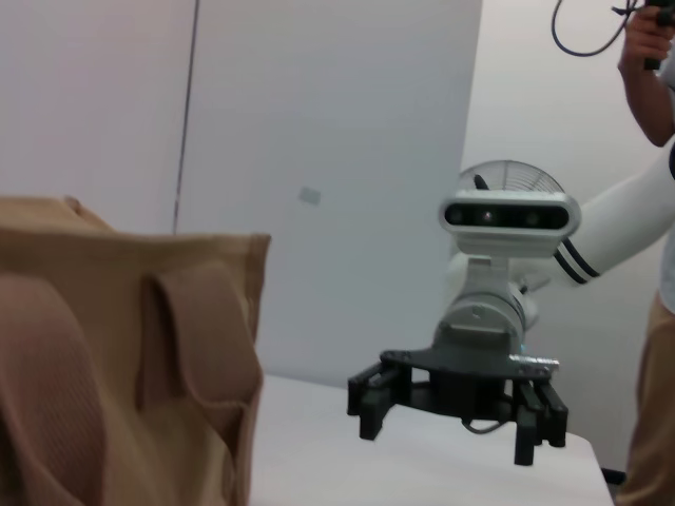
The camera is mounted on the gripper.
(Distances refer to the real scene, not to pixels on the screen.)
distance from the spot at pixel (64, 30) to the spot at pixel (392, 95)? Round it. Tell me briefly.
Answer: Close to 17 inches.
Guess how far the spot at pixel (64, 30) is from the lens. Round it. Tell me briefly.
Answer: About 27 inches.
Depth estimate for the spot at pixel (246, 138), please. Round it. Tell me briefly.
Answer: About 37 inches.
Is the spot at pixel (213, 150) less than 20 inches from the camera? (yes/no)
Answer: No
Not the pixel distance, the real one: how far is the spot at pixel (246, 138) from the spot at pixel (391, 178)? Round it. Tell me briefly.
Answer: Looks like 9 inches.
how far between the spot at pixel (213, 150) and the spot at pixel (527, 41)
Round it. Tell me briefly.
Answer: approx 62 inches
How far off is the spot at pixel (392, 95) from whoever took this picture? Round it. Tell me briefly.
Answer: About 35 inches.
